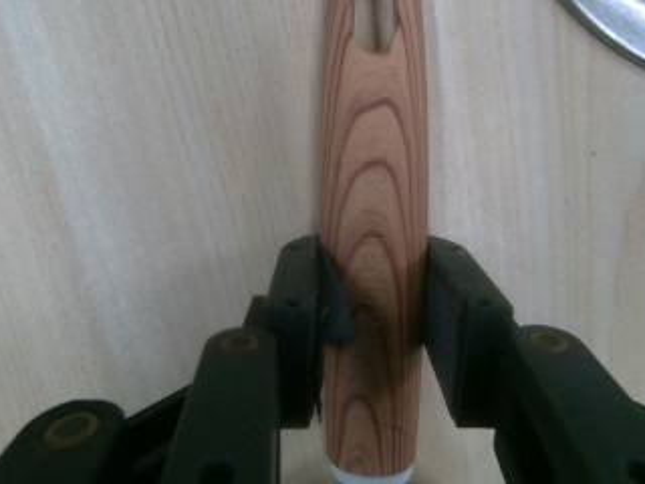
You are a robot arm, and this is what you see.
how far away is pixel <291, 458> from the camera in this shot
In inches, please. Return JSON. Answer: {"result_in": 5.6}
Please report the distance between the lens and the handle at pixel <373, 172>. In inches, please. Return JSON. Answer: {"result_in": 3.4}
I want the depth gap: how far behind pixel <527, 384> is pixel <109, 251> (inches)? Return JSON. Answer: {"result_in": 2.3}
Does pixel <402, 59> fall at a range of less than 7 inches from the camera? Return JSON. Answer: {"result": true}
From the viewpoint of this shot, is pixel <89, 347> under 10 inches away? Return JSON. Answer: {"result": true}
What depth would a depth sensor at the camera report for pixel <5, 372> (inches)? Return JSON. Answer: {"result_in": 5.1}
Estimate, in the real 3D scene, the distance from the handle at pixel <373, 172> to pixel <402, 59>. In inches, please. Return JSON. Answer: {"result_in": 0.8}
